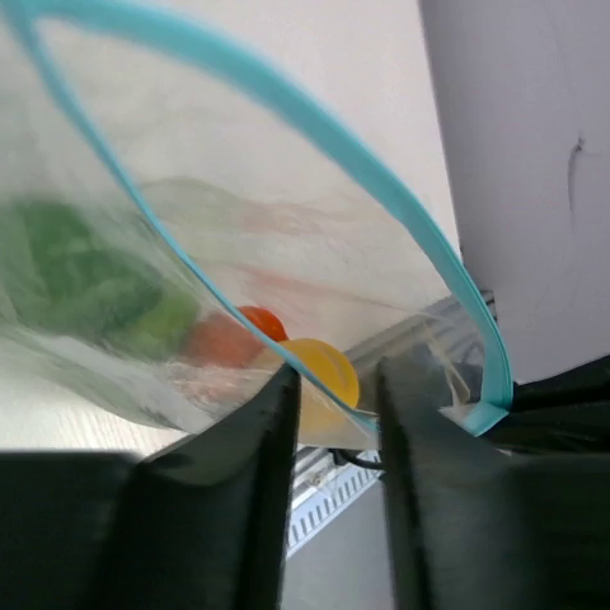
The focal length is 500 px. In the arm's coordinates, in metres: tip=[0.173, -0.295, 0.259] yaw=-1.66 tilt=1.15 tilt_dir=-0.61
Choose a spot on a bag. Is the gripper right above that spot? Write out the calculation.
Bag: pixel (164, 215)
Going straight down, the gripper lands at: (48, 346)
Gap right in the picture ≈ 0.084 m
Gap up in the picture ≈ 0.100 m
Picture right, in the arm's axes = (cos(yaw), sin(yaw)) = (cos(-1.66), sin(-1.66)) = (-0.089, -0.996)
Picture up, in the arm's axes = (-sin(yaw), cos(yaw)) = (0.996, -0.089)
Move = gap right · picture right + gap up · picture up = 0.084 · (-0.089, -0.996) + 0.100 · (0.996, -0.089) = (0.092, -0.093) m
Goal = tip + move = (0.173, -0.295) + (0.092, -0.093) = (0.265, -0.388) m
Length of the move = √(0.092² + (-0.093)²) = 0.131 m
Lined up (within 0.02 m)? 0.131 ≥ 0.02, so no
